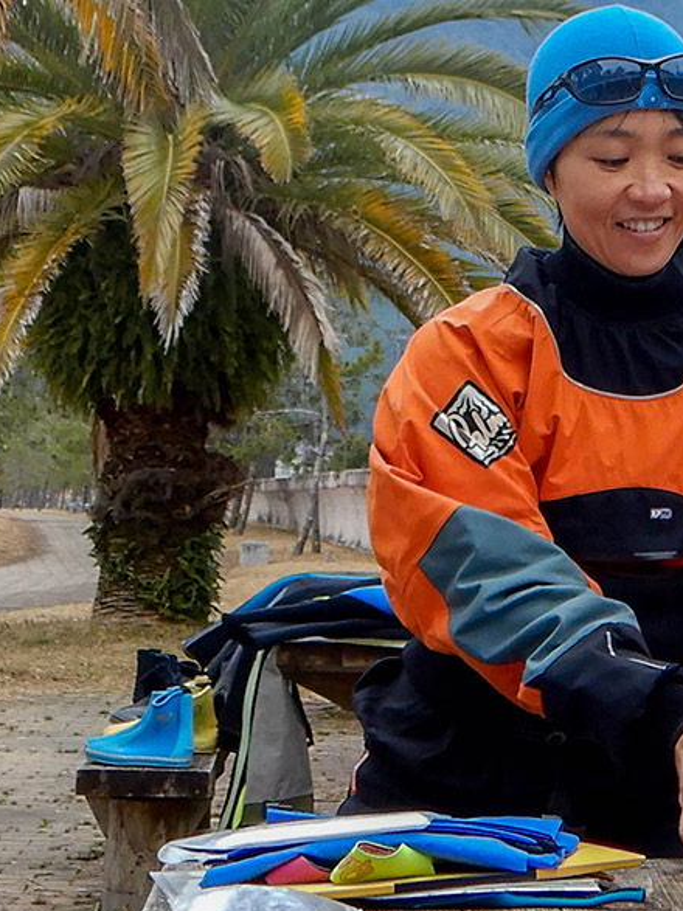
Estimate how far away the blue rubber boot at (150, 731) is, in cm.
496.9
